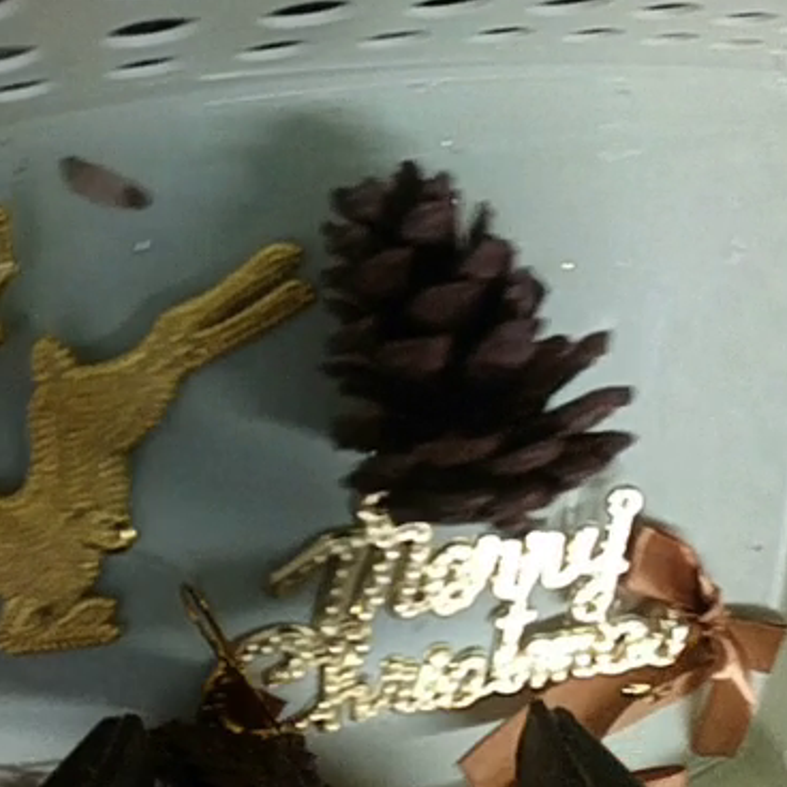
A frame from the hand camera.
Question: If you cut out the pinecone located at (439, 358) and the gold reindeer and pasted them in a row keeping their left-to-right order, which would be leftmost, the pinecone or the gold reindeer?
Answer: The gold reindeer

Question: A horizontal line sweeps up the photo from the bottom edge. Which of the pinecone or the gold ornament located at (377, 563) does it touch first?
Answer: The gold ornament

Question: Suppose someone stood far beyond both objects, looking straight back toward the camera. Which would be nearer to them, the pinecone or the gold ornament?
Answer: The gold ornament

Question: If a box is put right beside the pinecone on its left-hand side in the picture, is it horizontally closer to the gold reindeer than the pinecone is?
Answer: Yes

Question: Were the photo printed and hung upside down on a wall, which of the gold reindeer or the pinecone would be seen nearer the floor?
Answer: The pinecone

